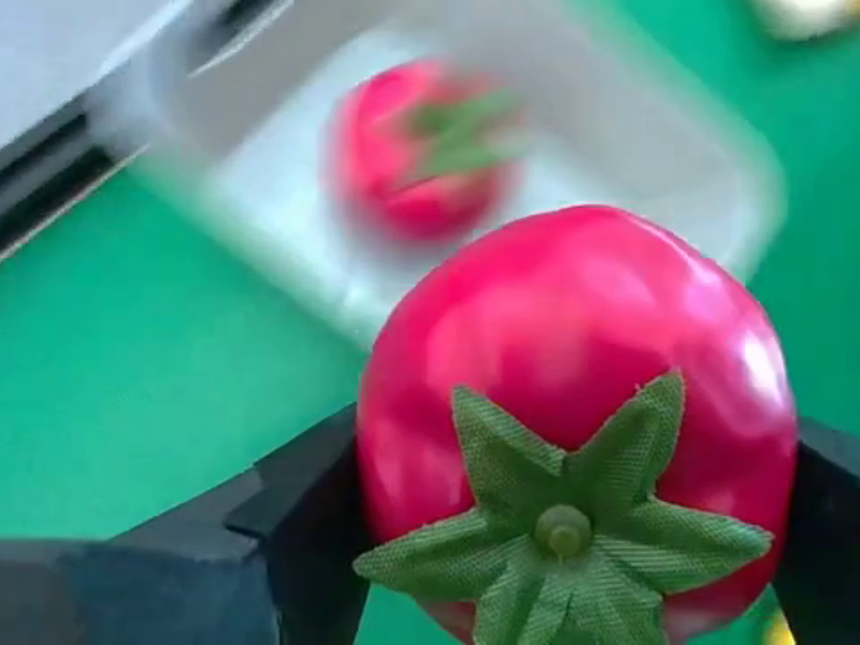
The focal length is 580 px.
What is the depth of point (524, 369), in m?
0.066
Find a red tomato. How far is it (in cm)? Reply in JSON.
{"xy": [579, 305], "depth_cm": 6.7}
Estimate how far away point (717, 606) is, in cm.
7.2
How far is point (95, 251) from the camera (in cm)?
23.2
